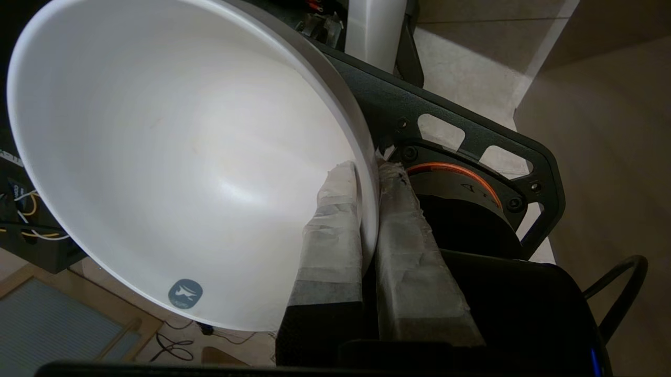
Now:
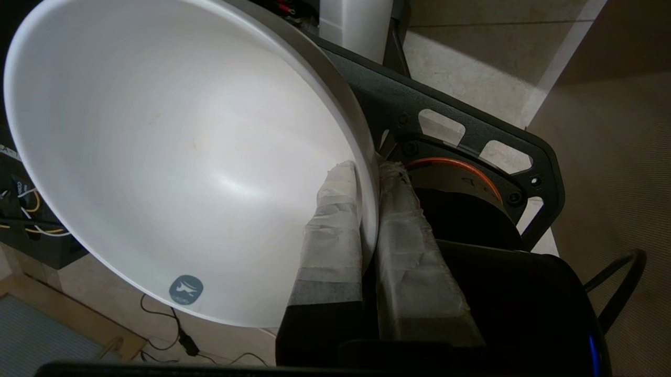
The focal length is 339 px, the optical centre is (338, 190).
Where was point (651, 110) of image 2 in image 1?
[602, 83]
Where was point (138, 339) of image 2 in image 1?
[155, 320]
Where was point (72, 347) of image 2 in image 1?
[95, 326]
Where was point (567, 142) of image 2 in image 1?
[547, 115]
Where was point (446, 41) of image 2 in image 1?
[447, 35]
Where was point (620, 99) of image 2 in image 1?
[584, 77]
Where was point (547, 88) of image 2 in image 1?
[532, 75]
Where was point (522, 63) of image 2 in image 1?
[512, 54]
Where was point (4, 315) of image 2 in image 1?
[33, 296]
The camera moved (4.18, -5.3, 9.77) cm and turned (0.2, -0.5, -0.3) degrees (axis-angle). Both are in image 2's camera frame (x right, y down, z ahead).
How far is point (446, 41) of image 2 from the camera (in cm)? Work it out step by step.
Match in image 1: (447, 35)
Lens distortion: small
With the camera's turn undone = (447, 35) rotated by (-0.2, 0.5, 0.3) degrees = (451, 37)
Disparity in x = 451 - 446 = 5 px, too small to triangulate
Estimated depth: about 61.9 cm
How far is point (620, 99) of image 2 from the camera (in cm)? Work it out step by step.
Match in image 1: (584, 77)
Lens distortion: small
With the camera's turn undone = (584, 77) rotated by (-0.2, 0.5, 0.3) degrees = (589, 79)
Disparity in x = 589 - 620 = -31 px
Pixels from centre = 589 - 338 = 251 px
Depth = (focal length * move right - pixels from centre * move ahead) / disparity = (339 * 4.18 - 251 * 9.77) / (-31) = (1417.02 - 2452.27) / (-31) = -1035.25 / (-31) = 33.4 cm
